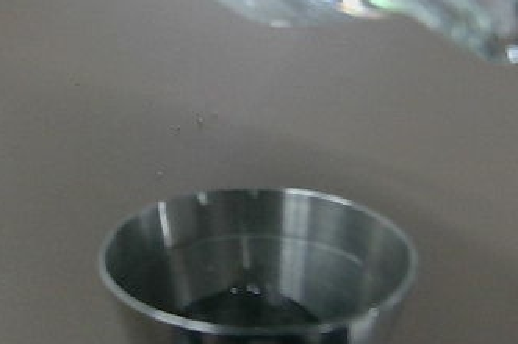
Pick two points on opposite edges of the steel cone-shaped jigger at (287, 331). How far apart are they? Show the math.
Physical size ≈ 3.6 cm
Edges: (127, 331), (388, 331)
Apparent size = 388 − 127 = 261 px
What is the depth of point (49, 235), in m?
0.45
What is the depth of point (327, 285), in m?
0.12
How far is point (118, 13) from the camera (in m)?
0.70
